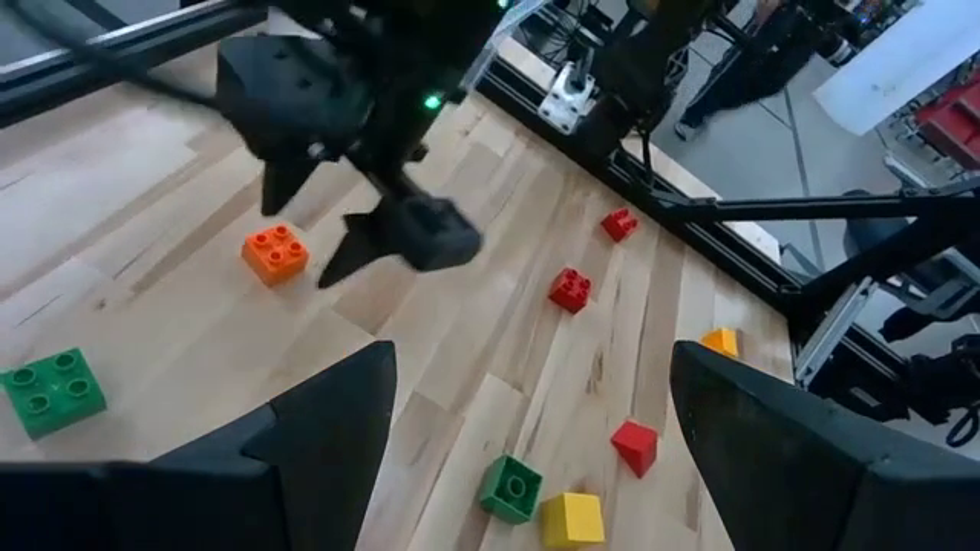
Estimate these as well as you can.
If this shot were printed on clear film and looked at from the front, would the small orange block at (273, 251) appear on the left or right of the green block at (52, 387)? right
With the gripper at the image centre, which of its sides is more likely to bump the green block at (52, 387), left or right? left
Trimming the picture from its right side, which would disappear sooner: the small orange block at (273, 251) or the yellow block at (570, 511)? the yellow block
